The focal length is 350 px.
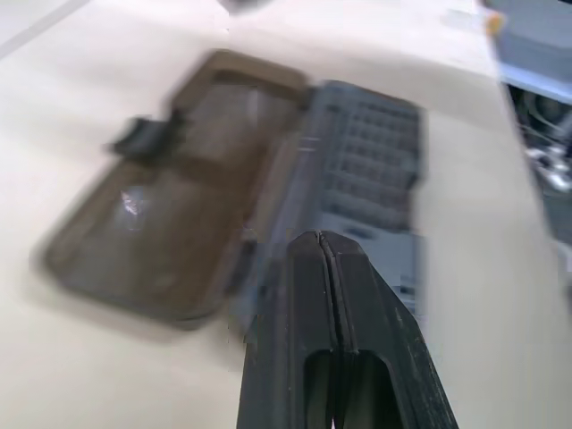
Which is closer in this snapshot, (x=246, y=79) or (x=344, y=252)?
(x=344, y=252)

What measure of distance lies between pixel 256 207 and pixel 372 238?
6.4cm

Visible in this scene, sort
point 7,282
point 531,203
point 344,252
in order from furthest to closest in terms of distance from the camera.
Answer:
point 531,203 → point 7,282 → point 344,252

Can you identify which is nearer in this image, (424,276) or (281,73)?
(424,276)

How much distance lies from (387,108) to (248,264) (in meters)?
0.166

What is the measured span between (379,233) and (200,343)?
0.104 meters

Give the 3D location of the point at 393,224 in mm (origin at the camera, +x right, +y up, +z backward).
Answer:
(58, -5, -192)

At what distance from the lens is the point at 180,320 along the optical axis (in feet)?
0.516

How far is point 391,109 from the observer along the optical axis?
0.259 m

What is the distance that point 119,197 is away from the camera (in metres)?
0.185

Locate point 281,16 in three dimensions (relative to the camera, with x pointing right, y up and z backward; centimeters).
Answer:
(-0.5, 19.7, -34.3)

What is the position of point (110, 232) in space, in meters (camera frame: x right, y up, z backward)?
(-0.087, -0.008, -0.172)

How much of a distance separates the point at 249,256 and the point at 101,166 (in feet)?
0.344

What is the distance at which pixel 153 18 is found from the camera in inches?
12.00

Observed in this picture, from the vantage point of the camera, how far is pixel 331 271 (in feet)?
0.231

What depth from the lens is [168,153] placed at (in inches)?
8.28

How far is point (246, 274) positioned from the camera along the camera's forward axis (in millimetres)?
161

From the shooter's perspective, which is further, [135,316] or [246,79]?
[246,79]

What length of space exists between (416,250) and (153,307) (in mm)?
132

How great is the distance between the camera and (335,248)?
78mm

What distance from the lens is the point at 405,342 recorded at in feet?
0.197

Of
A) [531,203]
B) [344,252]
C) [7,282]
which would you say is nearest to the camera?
[344,252]
